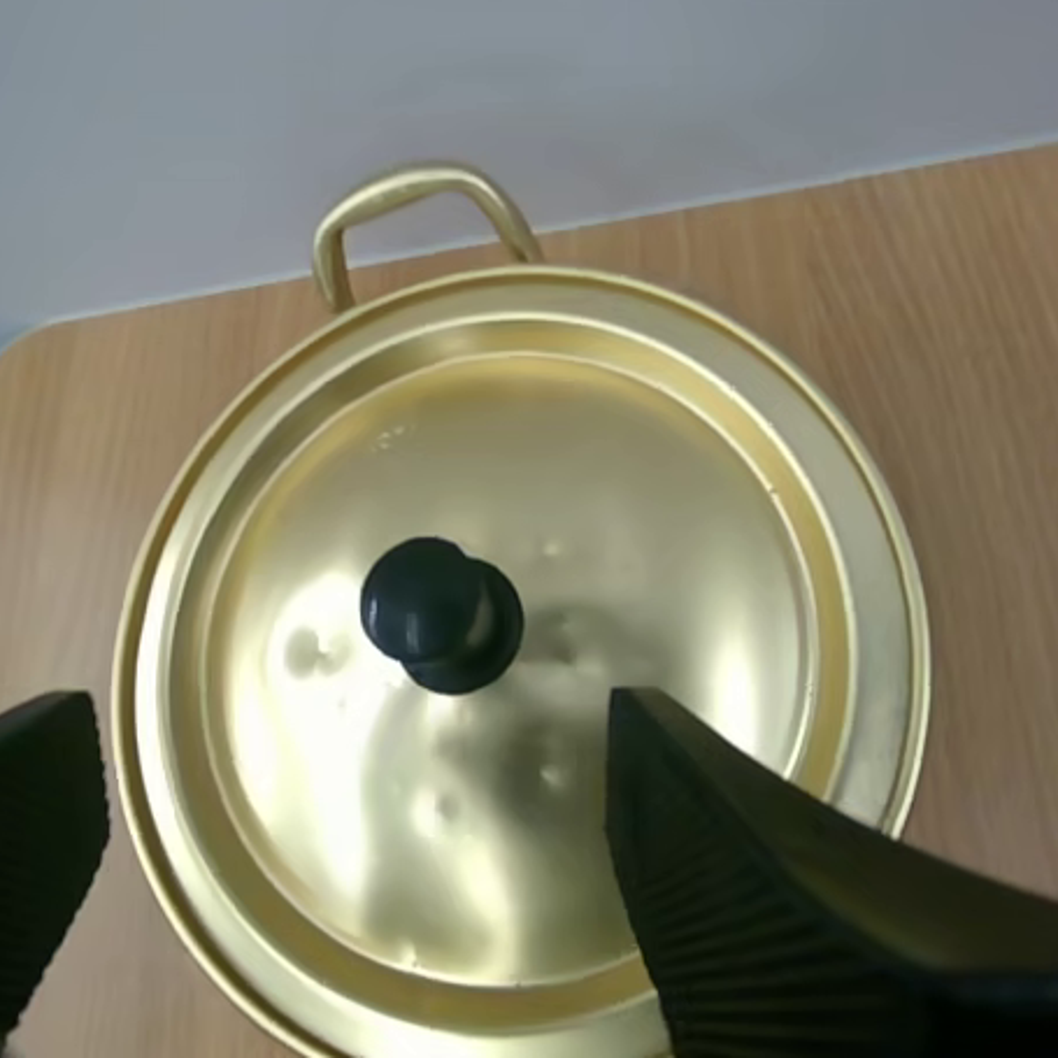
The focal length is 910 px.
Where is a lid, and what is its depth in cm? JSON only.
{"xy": [645, 617], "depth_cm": 17.7}
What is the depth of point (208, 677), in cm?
20.9
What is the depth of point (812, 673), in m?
0.165
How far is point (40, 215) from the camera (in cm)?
29.9
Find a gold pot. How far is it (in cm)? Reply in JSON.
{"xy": [889, 642], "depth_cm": 16.1}
